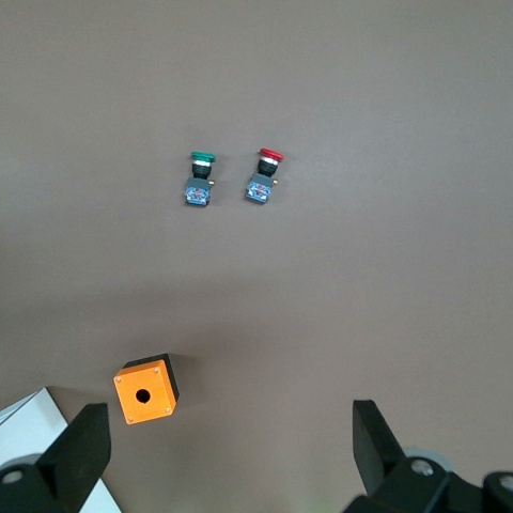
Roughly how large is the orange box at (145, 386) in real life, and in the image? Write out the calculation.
True size ≈ 9.0 cm
Endpoints: (139, 360), (154, 418)
Apparent size = √((154 − 139)² + (418 − 360)²) = 60 px
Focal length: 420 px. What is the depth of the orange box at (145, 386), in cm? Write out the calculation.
Distance = focal length × true size ÷ apparent size = 420 × 9.0 ÷ 60 = 63.0 cm
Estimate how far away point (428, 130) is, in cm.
64.0
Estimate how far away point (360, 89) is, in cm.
63.3
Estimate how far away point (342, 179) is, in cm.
64.8
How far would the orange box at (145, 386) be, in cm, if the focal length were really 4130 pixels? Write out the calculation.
Distance = focal length × true size ÷ apparent size = 4130 × 9.0 ÷ 60 = 619.5 cm
